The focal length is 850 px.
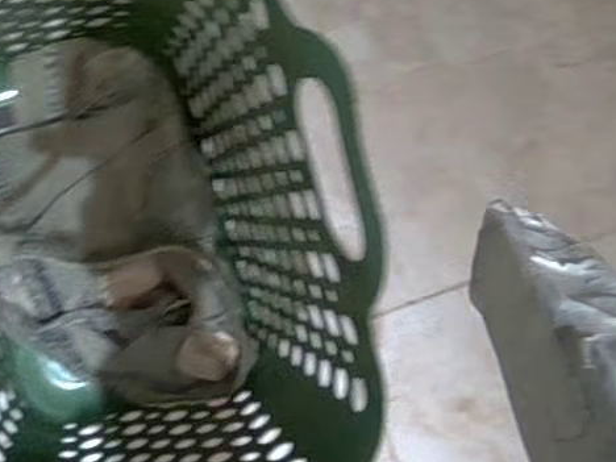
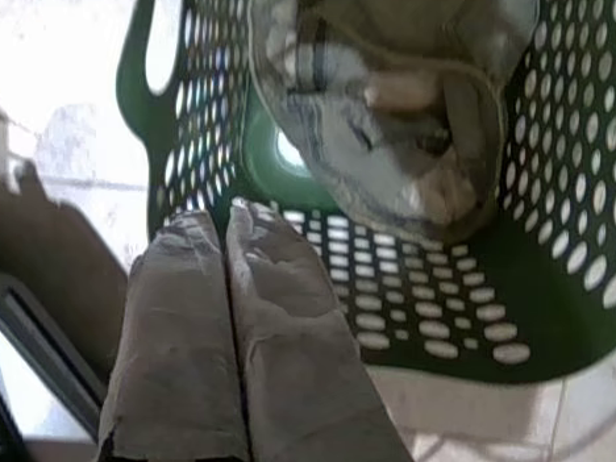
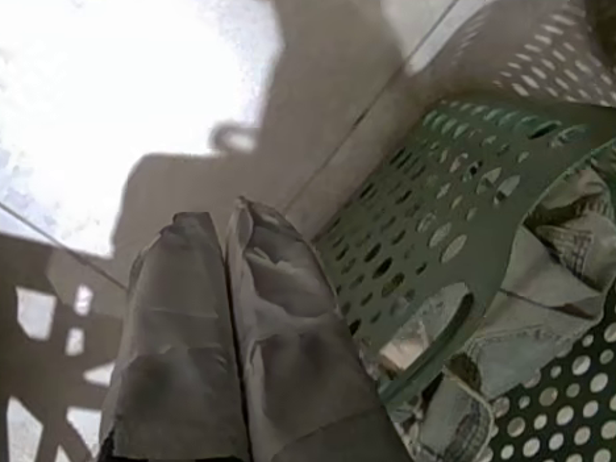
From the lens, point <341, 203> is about 28.8 in away.
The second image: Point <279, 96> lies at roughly 28.1 in from the camera.
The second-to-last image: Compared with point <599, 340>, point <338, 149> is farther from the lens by 9.2 in.
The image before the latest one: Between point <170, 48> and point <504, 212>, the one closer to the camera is point <170, 48>.
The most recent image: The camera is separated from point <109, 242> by 28.0 in.
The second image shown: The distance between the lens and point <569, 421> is 31.9 in.
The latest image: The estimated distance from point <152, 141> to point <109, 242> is 3.8 in.
